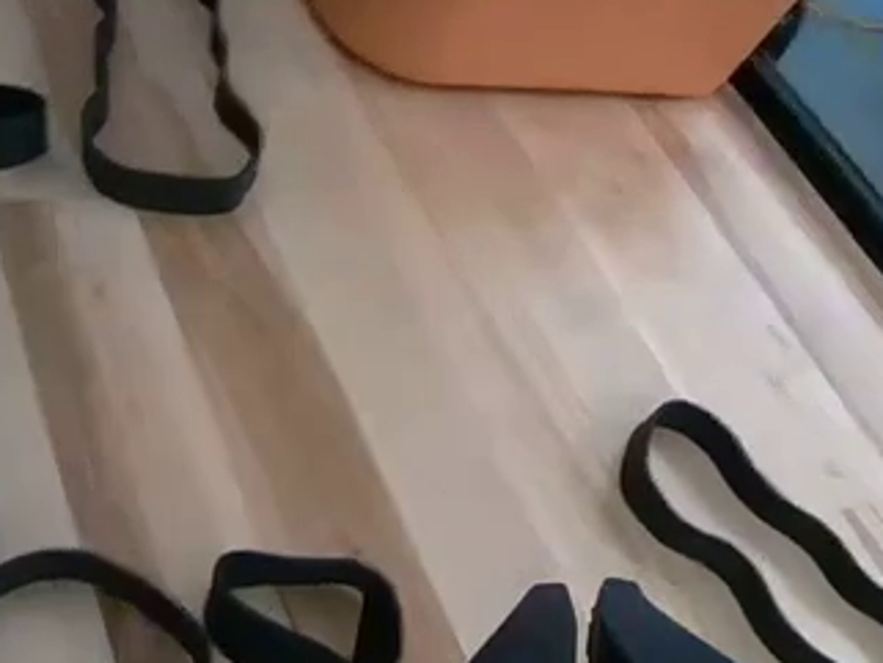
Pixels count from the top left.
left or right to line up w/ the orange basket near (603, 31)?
Hmm, right.
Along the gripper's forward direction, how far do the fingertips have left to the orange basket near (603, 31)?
About 14in along the axis.
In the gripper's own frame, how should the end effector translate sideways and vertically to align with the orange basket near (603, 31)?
It's 1in to the right and 4in up in the gripper's frame.
